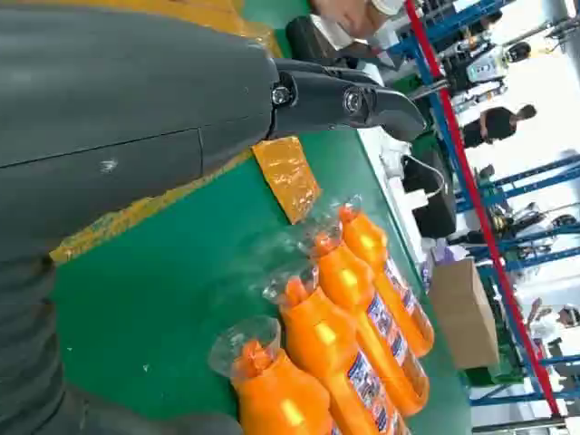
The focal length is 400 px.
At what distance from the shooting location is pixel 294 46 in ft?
2.221

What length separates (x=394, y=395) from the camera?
516 millimetres

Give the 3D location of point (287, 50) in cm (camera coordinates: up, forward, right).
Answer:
(28.9, 68.2, -0.3)

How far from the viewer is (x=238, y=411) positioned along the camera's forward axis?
13.56 inches

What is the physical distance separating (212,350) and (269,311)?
104mm

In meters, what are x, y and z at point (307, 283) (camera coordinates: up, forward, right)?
(-0.070, 0.420, 0.019)

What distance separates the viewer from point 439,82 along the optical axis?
2221 mm

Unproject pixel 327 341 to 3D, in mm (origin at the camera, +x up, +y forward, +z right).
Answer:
(-126, 397, 39)

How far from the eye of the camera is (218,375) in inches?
13.37

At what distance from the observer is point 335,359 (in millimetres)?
395

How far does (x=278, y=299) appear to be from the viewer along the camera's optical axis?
0.416m

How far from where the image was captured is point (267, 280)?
0.437 metres

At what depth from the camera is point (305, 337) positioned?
40.0cm
